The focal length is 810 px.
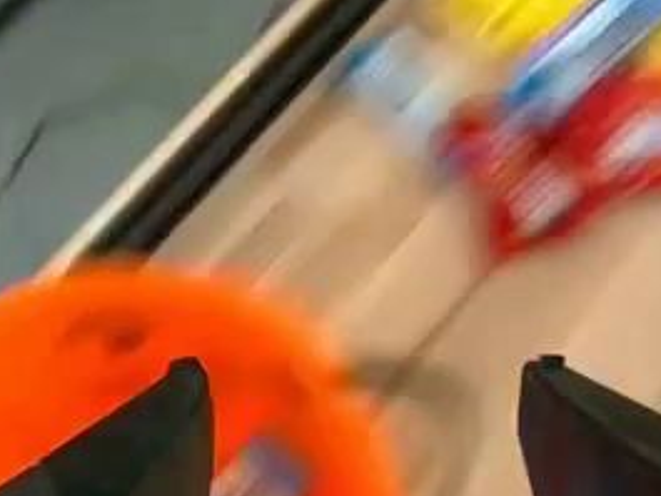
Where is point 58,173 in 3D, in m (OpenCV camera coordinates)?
(-0.494, -0.136, 1.443)

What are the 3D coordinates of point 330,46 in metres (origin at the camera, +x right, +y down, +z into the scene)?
(-0.001, -0.108, 0.434)

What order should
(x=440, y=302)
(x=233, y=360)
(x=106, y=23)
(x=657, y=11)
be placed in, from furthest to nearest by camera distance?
(x=106, y=23), (x=657, y=11), (x=440, y=302), (x=233, y=360)

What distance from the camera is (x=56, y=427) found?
0.32 metres

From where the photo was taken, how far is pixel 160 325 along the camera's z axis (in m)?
0.28

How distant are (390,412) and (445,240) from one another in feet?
0.28

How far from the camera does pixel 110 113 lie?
58.08 inches

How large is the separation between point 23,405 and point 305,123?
0.20 metres

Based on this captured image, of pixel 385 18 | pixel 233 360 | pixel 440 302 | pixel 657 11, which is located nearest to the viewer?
pixel 233 360

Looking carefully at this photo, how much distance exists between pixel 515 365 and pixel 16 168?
1297 millimetres

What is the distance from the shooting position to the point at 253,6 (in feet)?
4.99

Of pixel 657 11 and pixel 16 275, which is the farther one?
pixel 16 275

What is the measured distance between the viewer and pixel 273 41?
1.424ft

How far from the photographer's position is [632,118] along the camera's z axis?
1.278ft

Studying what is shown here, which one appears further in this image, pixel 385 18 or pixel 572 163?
pixel 385 18

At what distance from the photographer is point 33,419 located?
0.31 metres

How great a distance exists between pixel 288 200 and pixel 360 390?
0.342 ft

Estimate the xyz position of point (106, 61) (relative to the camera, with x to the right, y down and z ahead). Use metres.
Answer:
(-0.431, -0.357, 1.526)

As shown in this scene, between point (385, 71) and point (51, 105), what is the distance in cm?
123.3

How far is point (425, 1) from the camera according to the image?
0.44 m

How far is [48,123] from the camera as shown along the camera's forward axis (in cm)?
149.1

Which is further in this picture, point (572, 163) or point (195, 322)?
point (572, 163)

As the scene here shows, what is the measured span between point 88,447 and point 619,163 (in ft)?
1.15
